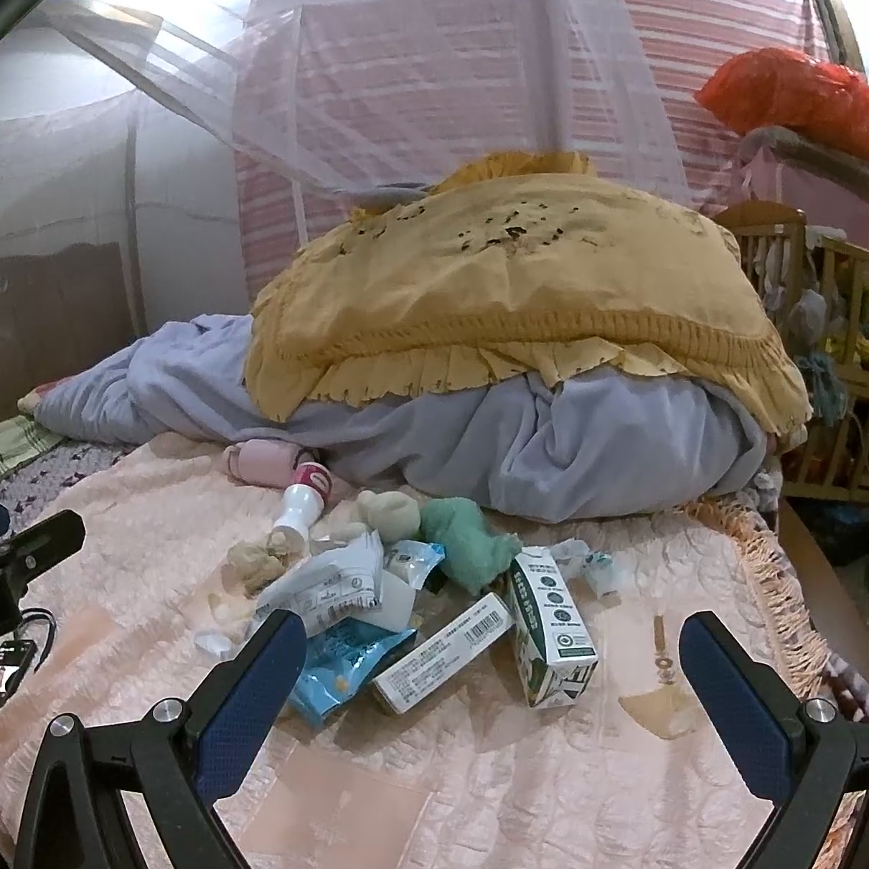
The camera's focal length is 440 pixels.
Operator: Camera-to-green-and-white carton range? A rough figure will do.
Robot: 27 cm
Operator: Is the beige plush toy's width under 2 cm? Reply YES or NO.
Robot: NO
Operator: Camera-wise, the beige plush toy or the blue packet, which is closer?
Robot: the blue packet
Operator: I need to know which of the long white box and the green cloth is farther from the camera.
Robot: the green cloth
